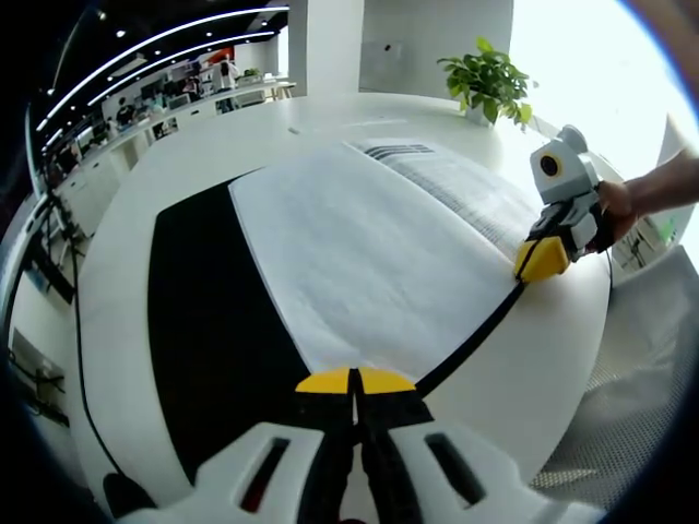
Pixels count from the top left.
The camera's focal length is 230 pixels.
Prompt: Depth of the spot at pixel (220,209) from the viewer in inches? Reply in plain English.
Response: The spot at pixel (220,209) sits about 8.8in away.

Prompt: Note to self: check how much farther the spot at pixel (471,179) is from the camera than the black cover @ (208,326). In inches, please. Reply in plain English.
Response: Just about 5.6in.

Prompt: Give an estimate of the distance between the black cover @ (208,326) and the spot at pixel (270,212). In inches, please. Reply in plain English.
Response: About 5.0in, straight-line.

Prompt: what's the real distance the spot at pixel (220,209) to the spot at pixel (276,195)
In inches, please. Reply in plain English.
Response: Around 2.7in.

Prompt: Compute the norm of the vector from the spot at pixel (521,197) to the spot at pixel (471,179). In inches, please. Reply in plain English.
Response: 3.3in or so.

